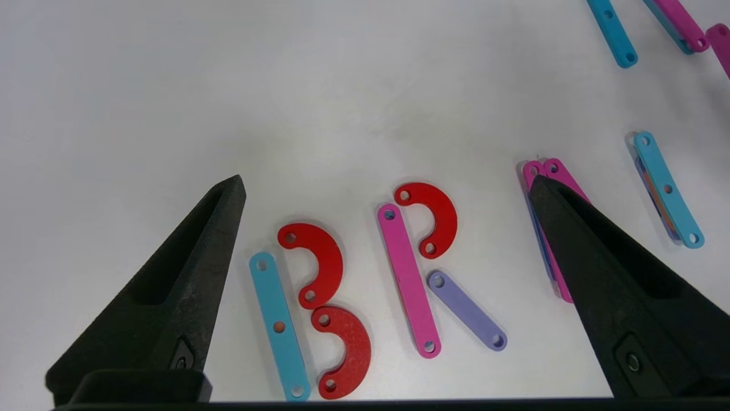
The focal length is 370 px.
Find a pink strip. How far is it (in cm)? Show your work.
Location: (409, 280)
Edge pixels: (386, 204), (432, 357)
Size in pixels = sqrt((432 - 386)**2 + (357 - 204)**2) = 160 px
Actual size ~ 13.2 cm
Distance from the camera = focal length * actual size / size in pixels = 370 * 13.2 / 160 = 30.5 cm
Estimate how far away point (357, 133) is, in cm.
33.2
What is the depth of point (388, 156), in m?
0.331
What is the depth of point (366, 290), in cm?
31.0
